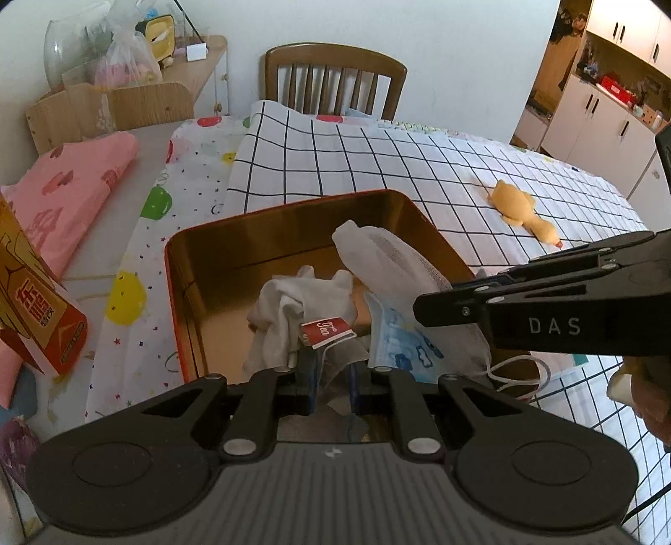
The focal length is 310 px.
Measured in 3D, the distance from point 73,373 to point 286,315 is 184 mm.
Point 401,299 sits 176 mm from the camera.
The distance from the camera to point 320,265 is 263 mm.
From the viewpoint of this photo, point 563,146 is 1943 mm away.
